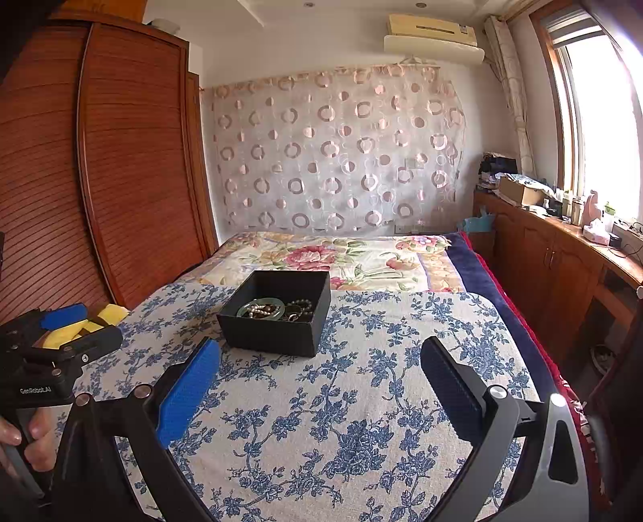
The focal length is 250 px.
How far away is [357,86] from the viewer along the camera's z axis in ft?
5.327

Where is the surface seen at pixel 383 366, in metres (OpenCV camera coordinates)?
(0.075, 0.113, 0.270)

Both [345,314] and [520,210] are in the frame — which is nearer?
[345,314]

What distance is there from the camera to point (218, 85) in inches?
67.64

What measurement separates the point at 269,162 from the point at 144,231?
55.18 inches

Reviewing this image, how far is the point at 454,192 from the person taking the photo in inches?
73.24

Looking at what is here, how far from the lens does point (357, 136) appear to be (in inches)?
71.85

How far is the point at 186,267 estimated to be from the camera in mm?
1242

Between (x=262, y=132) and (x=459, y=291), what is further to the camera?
(x=262, y=132)

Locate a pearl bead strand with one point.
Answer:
[261, 310]

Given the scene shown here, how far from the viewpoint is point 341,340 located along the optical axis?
0.318m

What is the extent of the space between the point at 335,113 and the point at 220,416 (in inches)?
84.33

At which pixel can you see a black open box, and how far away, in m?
[269,333], 0.287 m

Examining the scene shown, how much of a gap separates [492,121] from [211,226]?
287.6 centimetres

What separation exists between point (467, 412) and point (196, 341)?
0.361 m

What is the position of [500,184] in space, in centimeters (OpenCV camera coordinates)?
(135.4, -65.2, 141.2)

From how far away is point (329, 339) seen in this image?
32.4 centimetres

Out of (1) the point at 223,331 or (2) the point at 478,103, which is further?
(2) the point at 478,103

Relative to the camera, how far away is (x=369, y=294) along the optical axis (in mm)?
411
